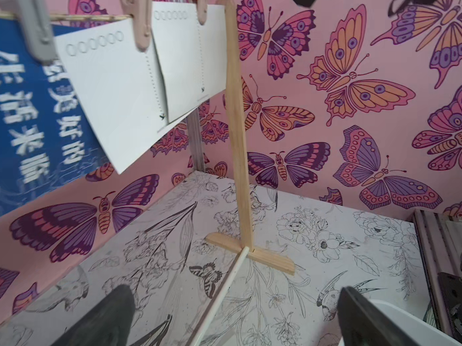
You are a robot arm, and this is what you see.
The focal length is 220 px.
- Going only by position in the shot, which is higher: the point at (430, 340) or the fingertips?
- the fingertips
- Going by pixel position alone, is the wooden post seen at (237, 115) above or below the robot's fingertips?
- above
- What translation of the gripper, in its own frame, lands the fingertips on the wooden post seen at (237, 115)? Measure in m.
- right 0.002 m, up 0.001 m, forward 0.300 m
